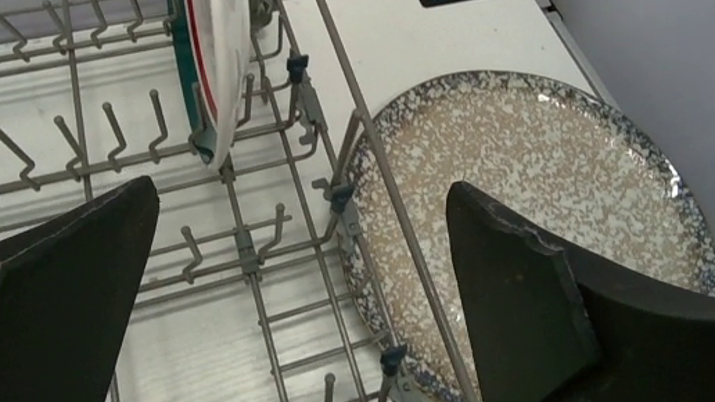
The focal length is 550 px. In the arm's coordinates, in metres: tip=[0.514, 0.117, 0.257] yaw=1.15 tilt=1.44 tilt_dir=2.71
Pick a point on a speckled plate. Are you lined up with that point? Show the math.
Speckled plate: pixel (531, 180)
Spot straight below the gripper: (286, 349)
Offset right in the picture ≈ 0.184 m
Offset up in the picture ≈ 0.126 m
Picture right, in the arm's axes = (cos(yaw), sin(yaw)) = (cos(1.15), sin(1.15)) = (0.408, 0.913)
Picture up, in the arm's axes = (-sin(yaw), cos(yaw)) = (-0.913, 0.408)
Move = offset right × picture right + offset up × picture up = 0.184 × (0.408, 0.913) + 0.126 × (-0.913, 0.408) = (-0.040, 0.219) m
Target = tip + move = (0.514, 0.117) + (-0.040, 0.219) = (0.474, 0.336) m
Length of the move = √((-0.040)² + 0.219²) = 0.223 m
Lined up (within 0.02 m)? 0.223 ≥ 0.02, so no
